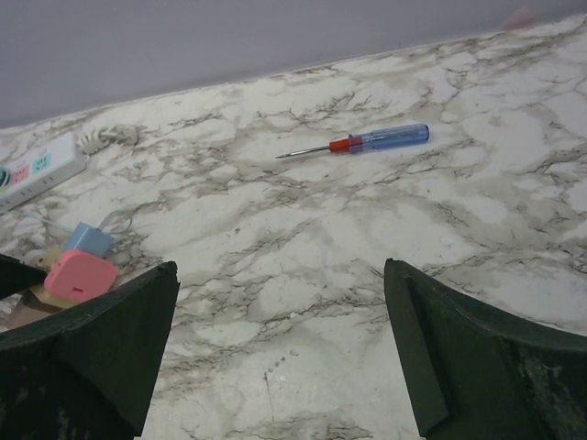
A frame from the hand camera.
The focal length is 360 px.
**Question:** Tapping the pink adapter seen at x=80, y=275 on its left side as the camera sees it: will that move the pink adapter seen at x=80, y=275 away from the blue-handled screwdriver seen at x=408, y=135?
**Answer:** no

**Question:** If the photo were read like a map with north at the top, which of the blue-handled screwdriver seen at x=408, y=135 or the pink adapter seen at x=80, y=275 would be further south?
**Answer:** the pink adapter

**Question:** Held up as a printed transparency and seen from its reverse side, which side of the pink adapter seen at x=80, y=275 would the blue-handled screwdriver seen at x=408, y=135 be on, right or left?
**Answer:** left

